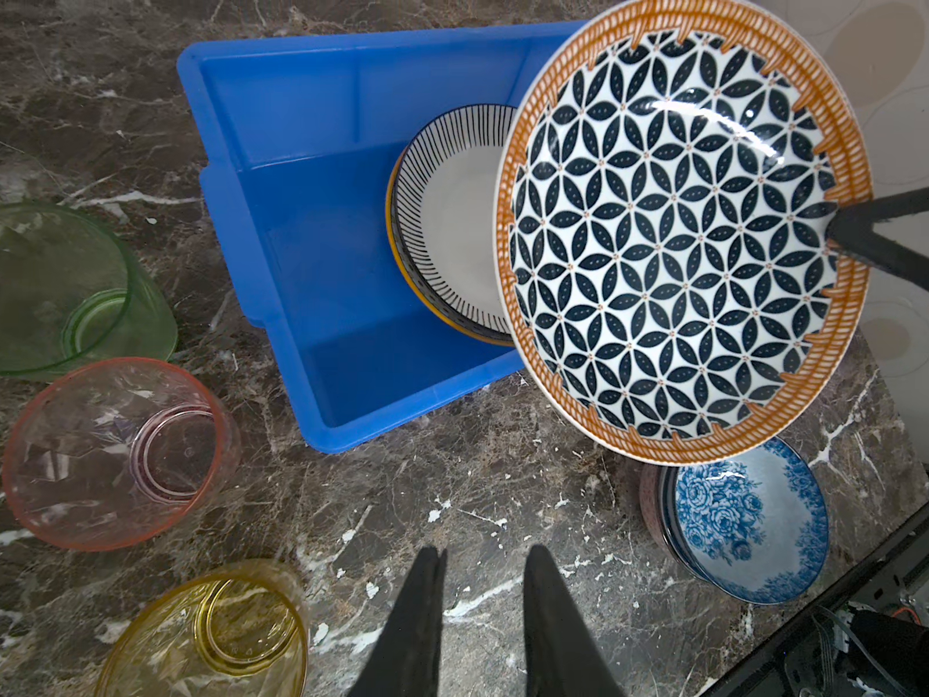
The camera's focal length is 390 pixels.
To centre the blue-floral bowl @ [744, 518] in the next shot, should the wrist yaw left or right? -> Right
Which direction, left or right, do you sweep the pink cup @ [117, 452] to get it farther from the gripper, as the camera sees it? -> Left
